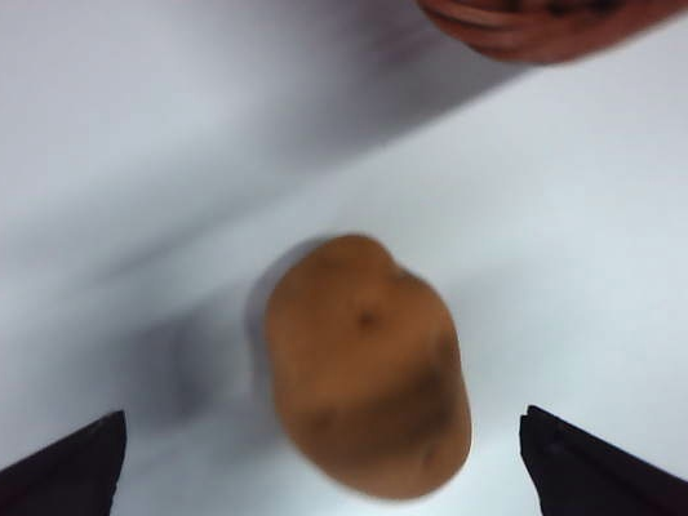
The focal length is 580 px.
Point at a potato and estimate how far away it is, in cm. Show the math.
Pixel: (367, 365)
Opposite edges: (342, 235), (386, 499)
Size in pixels = √((386 - 342)² + (499 - 235)²) = 268 px
Physical size ≈ 9.4 cm
Depth = focal length × physical size / size in pixels = 580 × 9.4 / 268 = 20.3 cm
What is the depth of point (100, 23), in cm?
25.4
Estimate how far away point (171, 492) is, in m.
0.235
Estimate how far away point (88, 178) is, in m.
0.245
